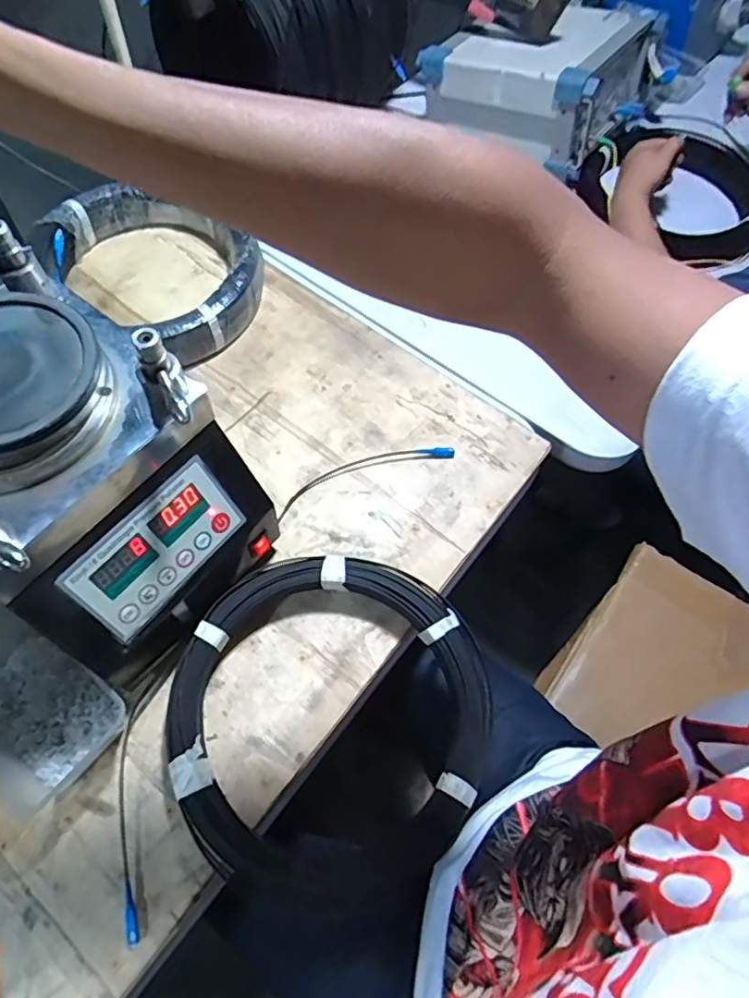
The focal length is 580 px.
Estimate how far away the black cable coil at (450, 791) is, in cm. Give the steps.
Opposite edges: (341, 556), (341, 914)
True size ≈ 34.9 cm
Apparent size = 914 − 556 = 358 px
Depth = focal length × true size / apparent size = 580 × 34.9 / 358 = 56.5 cm
